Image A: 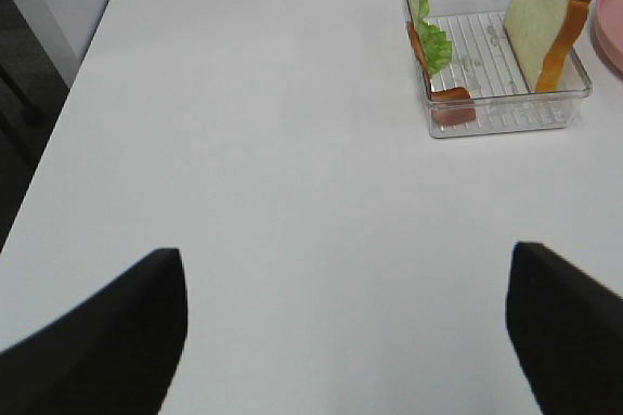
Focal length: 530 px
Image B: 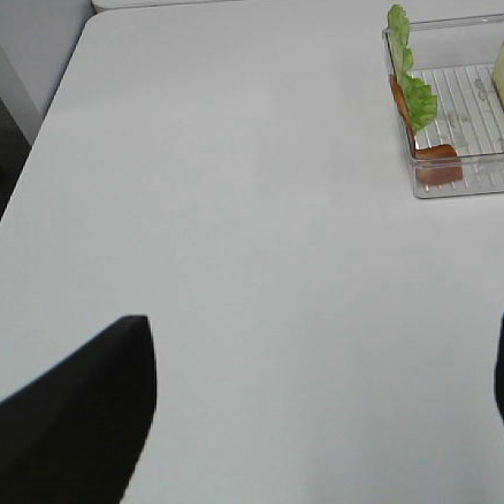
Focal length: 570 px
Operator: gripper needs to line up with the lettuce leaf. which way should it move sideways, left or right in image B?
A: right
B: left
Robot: A
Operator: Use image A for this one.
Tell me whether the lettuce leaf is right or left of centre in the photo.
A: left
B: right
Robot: B
